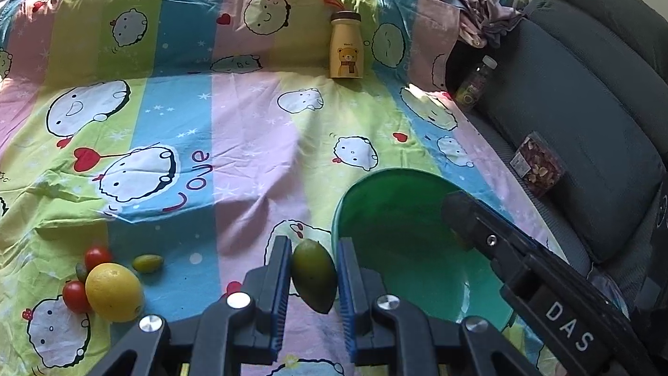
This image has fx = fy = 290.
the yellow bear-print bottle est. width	2.4 in
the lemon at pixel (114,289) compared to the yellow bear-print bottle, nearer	The lemon
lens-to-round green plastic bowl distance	13.6 in
